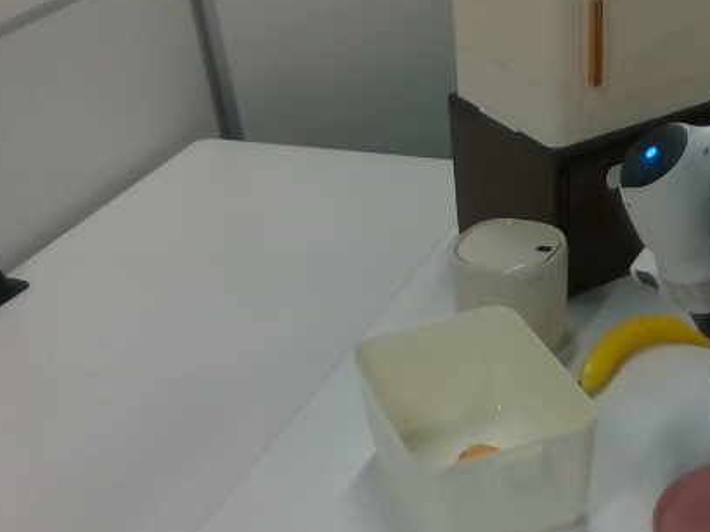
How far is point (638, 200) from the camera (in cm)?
93.1
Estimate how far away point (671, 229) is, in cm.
94.3
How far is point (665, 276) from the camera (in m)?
1.009
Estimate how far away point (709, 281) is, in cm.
99.0
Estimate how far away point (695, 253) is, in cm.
96.7
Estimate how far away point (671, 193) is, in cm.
91.6
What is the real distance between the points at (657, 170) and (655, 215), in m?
0.040
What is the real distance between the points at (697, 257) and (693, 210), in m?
0.056
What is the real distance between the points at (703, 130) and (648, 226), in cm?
9.4
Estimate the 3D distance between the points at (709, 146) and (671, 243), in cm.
9.2
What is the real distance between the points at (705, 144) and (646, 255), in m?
0.178
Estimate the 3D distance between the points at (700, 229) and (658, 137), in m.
0.089
